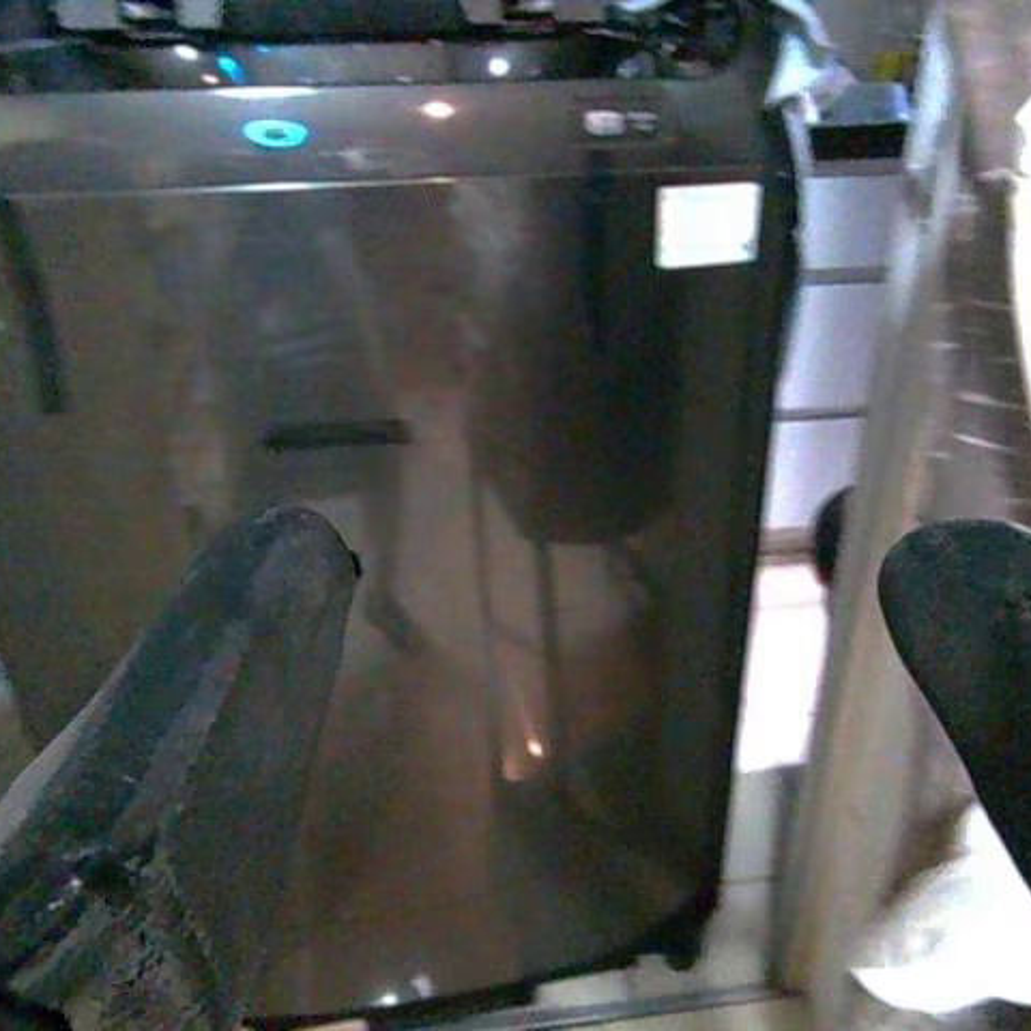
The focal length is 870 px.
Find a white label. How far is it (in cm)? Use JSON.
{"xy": [709, 224], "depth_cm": 50.8}
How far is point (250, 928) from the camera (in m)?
0.070
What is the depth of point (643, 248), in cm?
50.9
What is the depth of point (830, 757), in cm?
69.0
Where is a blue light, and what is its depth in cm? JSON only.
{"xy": [273, 134], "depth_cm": 45.5}
